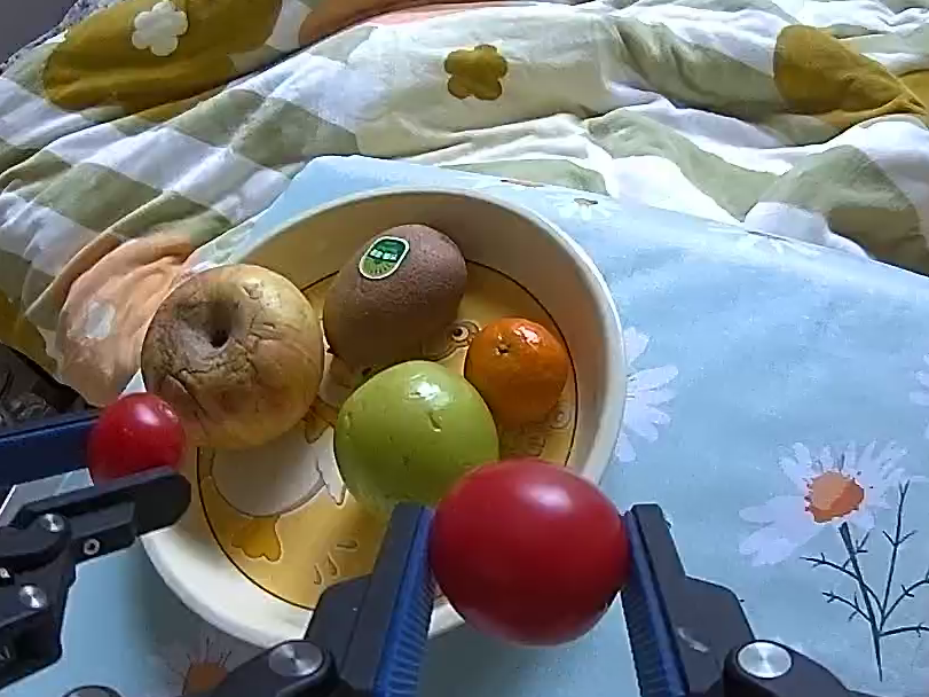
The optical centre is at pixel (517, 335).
### Measured from the camera, what are the coordinates of the wrinkled brown apple along x right, y forward, z up? Please use centimeters.
-10.2, 23.7, 0.4

### Find the kiwi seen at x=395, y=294 in the camera frame (x right, y forward, z up) and report its coordinates in centimeters.
-4.8, 26.6, 2.2

